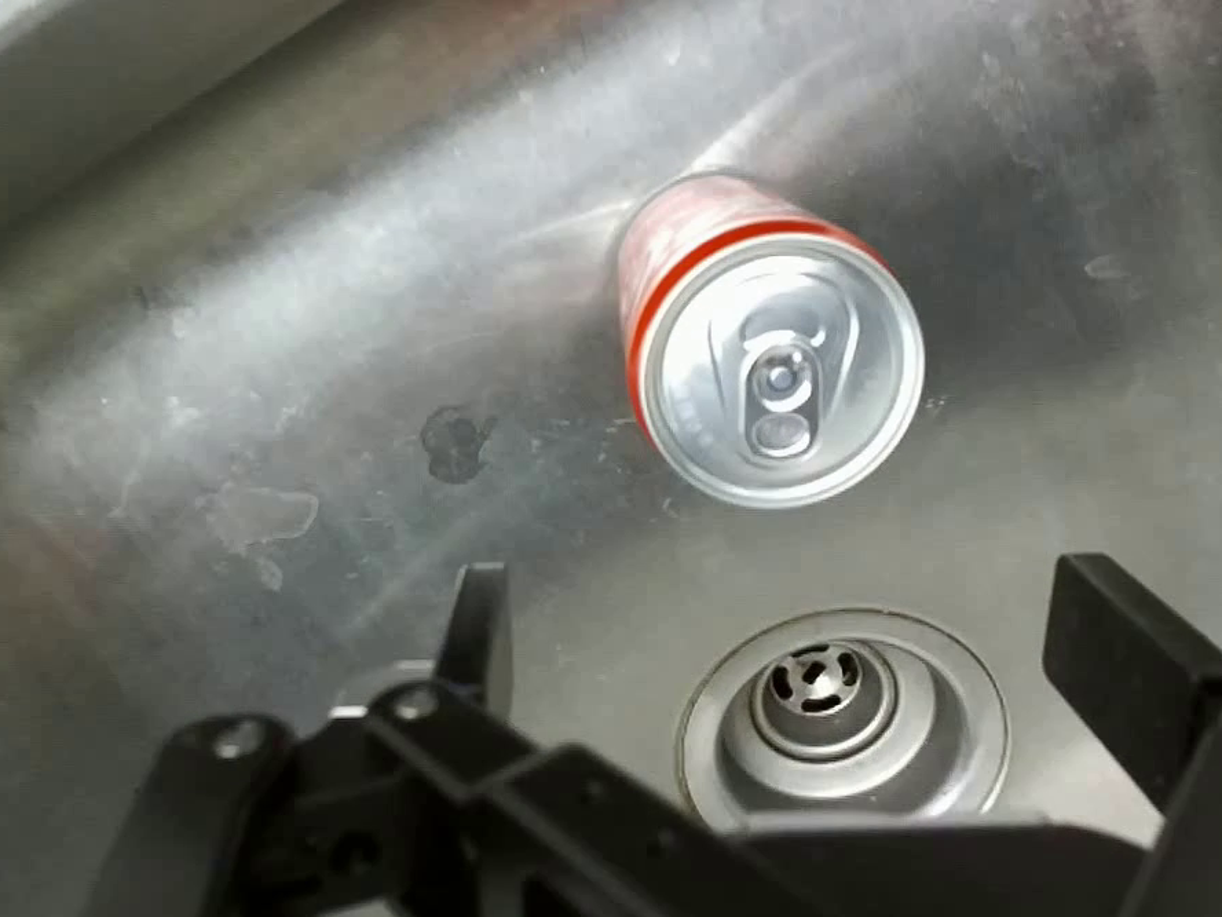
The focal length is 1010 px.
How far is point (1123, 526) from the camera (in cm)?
31.2
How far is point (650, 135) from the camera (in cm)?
26.3
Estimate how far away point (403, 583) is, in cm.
31.1
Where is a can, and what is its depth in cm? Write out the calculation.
Position in the image: (774, 335)
Opposite edges: (689, 481), (822, 219)
Apparent size = sqrt((822 - 689)^2 + (481 - 219)^2) = 294 px
True size ≈ 5.4 cm
Depth = focal length * true size / apparent size = 1010 * 5.4 / 294 = 18.6 cm
